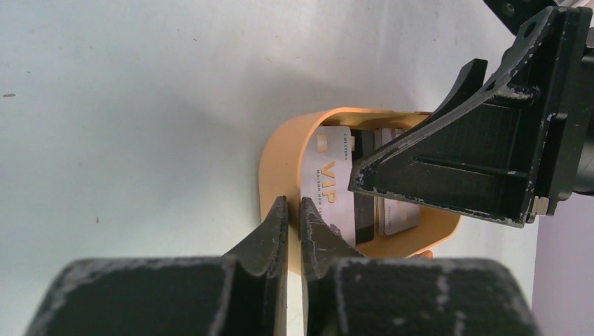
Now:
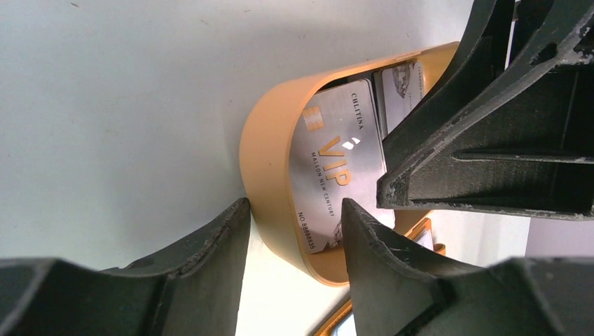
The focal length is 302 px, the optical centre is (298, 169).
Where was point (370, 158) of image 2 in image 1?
hidden
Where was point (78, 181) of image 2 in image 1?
[172, 154]
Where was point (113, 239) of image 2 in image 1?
[185, 203]
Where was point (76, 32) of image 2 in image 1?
[191, 56]
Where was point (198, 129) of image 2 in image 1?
[254, 134]
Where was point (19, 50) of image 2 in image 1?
[158, 62]
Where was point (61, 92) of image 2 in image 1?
[175, 92]
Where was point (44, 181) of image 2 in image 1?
[153, 149]
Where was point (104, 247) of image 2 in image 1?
[179, 208]
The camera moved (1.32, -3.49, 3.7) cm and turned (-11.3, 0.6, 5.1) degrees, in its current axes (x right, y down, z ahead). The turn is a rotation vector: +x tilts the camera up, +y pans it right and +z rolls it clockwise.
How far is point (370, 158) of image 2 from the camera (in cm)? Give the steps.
Same point in image 1: hidden, so can't triangulate
Estimated depth ≈ 16.1 cm
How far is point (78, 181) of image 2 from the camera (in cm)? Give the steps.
Same point in image 1: (172, 154)
Lens distortion: small
With the camera's turn undone = (172, 154) rotated by (11.3, -0.6, -5.1) degrees = (161, 105)
Parallax in x = 161 - 78 = 83 px
Pixels from centre = 161 - 298 = -137 px
Depth = (focal length · move right - pixels from centre · move ahead) / parallax = (302 · 1.32 - (-137) · 3.7) / 83 = (398.64 - (-506.9)) / 83 = 905.54 / 83 = 10.9 cm
